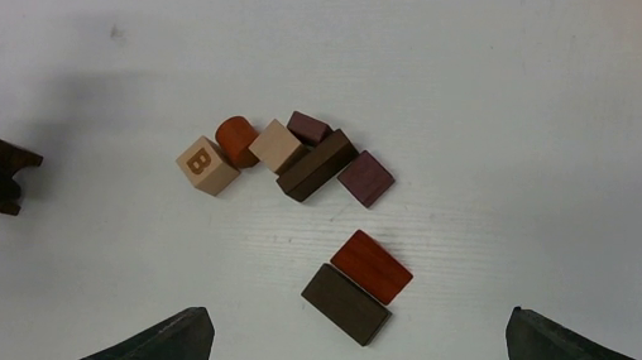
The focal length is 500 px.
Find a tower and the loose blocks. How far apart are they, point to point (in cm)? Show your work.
Tower: at (358, 284), depth ~ 34.2 cm
Loose blocks: at (287, 154), depth ~ 35.6 cm
Offset across the image ~ 10.5 cm
Depth offset = 35.6 - 34.2 = 1.4 cm
Straight-line distance = sqrt(offset across the image**2 + depth offset**2) = sqrt(10.5**2 + 1.4**2) = 10.6 cm
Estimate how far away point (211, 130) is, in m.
0.406
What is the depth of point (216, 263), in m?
0.391
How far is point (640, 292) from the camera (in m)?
0.315
